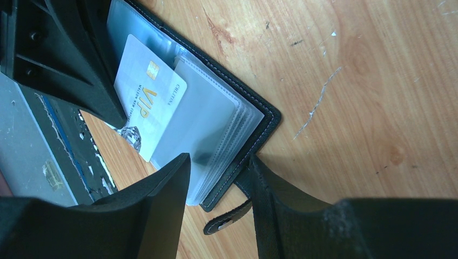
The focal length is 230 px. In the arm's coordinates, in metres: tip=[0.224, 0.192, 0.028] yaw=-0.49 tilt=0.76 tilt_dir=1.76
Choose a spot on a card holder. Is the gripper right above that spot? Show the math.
Card holder: at (179, 42)
Going straight down, the gripper lands at: (217, 158)
Gap right in the picture ≈ -0.034 m
Gap up in the picture ≈ 0.072 m
Picture right, in the arm's axes = (cos(yaw), sin(yaw)) = (cos(-0.49), sin(-0.49)) = (0.882, -0.471)
Picture up, in the arm's axes = (-sin(yaw), cos(yaw)) = (0.471, 0.882)
Move = gap right * picture right + gap up * picture up = -0.034 * (0.882, -0.471) + 0.072 * (0.471, 0.882) = (0.004, 0.080) m
Target = tip + move = (0.224, 0.192) + (0.004, 0.080) = (0.228, 0.272) m
Length of the move = sqrt(0.004^2 + 0.080^2) = 0.080 m
Lined up (within 0.02 m)? 0.080 >= 0.02, so no
